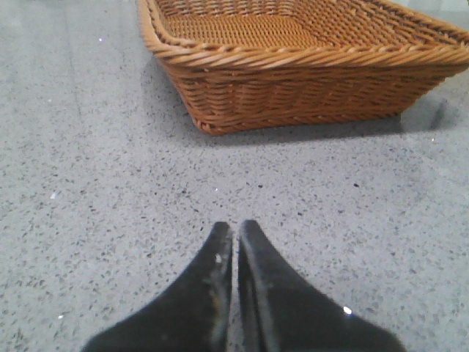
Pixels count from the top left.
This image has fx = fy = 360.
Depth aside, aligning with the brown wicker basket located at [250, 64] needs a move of 1.0 centimetres right and 5.2 centimetres up.
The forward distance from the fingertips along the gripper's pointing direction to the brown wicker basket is 10.4 centimetres.
